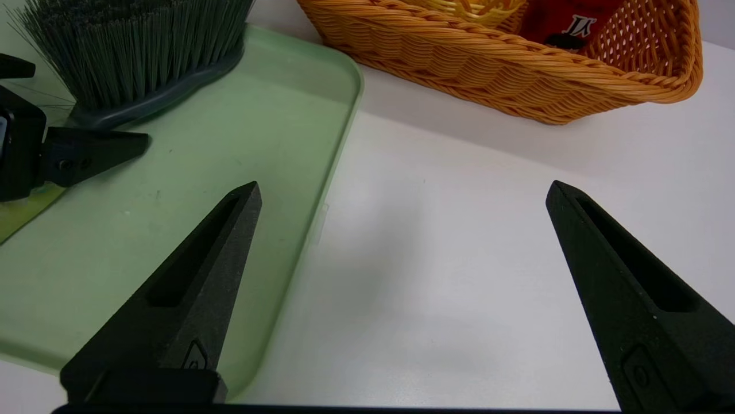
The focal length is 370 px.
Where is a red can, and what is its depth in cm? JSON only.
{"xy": [563, 22], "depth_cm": 26.5}
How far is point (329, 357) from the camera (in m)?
0.23
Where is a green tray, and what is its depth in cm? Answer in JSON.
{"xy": [259, 128], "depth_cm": 27.7}
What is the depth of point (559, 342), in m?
0.25
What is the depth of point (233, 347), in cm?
21.9
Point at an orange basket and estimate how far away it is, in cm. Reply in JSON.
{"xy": [549, 85], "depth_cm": 25.6}
